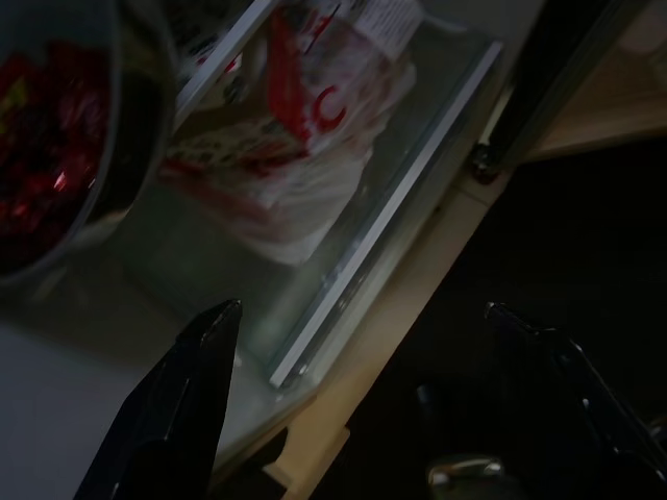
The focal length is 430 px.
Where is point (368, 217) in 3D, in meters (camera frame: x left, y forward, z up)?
(-0.034, 0.460, 0.031)

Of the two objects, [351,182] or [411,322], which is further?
[411,322]

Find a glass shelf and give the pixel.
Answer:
(386, 207)

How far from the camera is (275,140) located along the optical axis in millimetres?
338

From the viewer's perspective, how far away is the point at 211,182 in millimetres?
386

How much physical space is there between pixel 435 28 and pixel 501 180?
35.9 centimetres

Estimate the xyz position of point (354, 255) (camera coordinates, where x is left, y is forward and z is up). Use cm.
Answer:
(-1.8, 43.9, -1.0)

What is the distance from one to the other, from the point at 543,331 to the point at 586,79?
51.9cm

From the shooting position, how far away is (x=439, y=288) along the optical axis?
744 millimetres

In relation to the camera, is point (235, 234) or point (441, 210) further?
point (441, 210)

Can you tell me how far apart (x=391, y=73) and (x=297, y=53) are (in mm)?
102

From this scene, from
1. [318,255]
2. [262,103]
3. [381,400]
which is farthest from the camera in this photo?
[381,400]

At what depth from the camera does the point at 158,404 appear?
0.070m

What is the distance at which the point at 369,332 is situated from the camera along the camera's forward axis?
740 mm

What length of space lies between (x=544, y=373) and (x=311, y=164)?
326 millimetres

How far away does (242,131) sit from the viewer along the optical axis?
1.025 ft

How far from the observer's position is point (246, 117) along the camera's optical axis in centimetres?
29.3

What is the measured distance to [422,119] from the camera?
0.475 m
